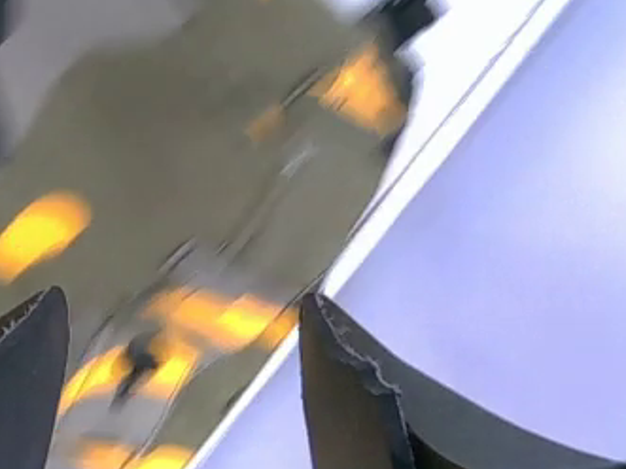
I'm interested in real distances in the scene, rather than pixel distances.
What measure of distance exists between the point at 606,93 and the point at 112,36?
0.633 feet

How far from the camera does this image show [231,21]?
0.238 meters

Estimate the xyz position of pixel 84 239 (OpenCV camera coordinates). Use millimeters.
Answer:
(-80, 2, 251)

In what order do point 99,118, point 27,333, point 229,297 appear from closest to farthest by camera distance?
point 27,333 < point 99,118 < point 229,297

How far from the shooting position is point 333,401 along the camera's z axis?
11.0 cm

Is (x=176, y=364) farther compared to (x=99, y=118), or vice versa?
(x=176, y=364)

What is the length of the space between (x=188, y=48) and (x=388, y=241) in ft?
0.456

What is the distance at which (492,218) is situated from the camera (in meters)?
0.310

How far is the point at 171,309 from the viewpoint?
28.3cm

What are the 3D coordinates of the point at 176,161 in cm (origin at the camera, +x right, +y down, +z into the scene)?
(-4.7, -2.5, 25.1)

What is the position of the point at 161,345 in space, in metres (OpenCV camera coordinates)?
(-0.060, 0.044, 0.291)

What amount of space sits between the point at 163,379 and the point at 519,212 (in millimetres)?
157

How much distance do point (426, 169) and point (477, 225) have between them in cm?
3.1

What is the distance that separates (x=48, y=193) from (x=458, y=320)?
167 mm

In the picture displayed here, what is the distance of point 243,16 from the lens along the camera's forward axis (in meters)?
0.239

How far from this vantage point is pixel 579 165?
0.298 metres

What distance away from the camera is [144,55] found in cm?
22.7

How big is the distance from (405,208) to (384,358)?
0.226 meters

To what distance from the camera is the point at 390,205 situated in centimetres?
32.0

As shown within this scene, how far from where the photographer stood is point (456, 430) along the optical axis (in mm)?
83

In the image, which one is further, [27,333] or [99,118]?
[99,118]

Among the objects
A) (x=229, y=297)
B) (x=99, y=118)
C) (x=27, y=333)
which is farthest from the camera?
(x=229, y=297)

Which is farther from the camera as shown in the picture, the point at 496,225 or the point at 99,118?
the point at 496,225
